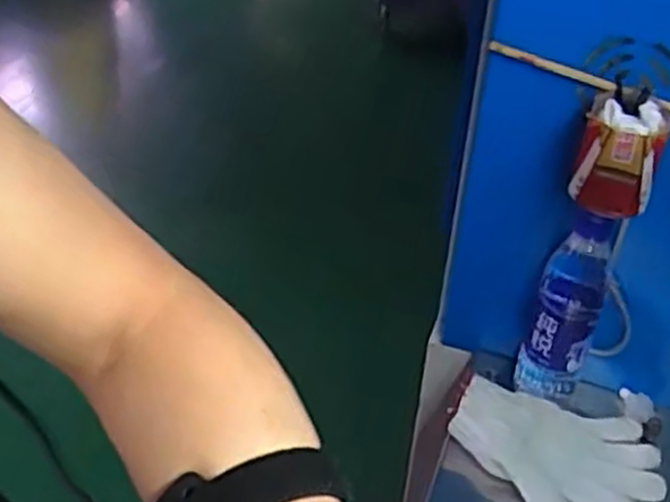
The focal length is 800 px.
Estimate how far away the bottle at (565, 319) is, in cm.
77.2
